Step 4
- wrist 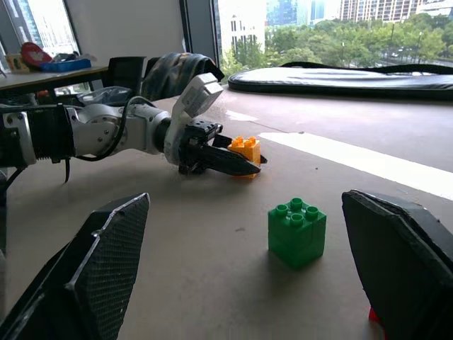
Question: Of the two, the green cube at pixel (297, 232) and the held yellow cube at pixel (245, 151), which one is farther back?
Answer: the held yellow cube

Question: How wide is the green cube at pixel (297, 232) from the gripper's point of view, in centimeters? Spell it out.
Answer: four centimetres

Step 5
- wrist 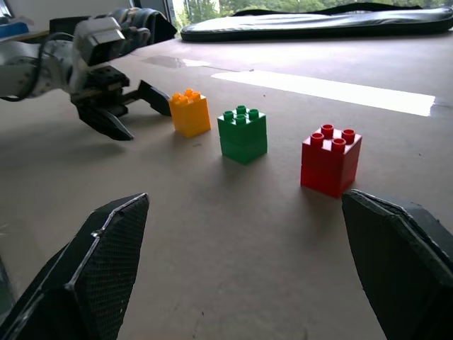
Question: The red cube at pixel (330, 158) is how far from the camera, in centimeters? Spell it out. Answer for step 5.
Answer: nineteen centimetres

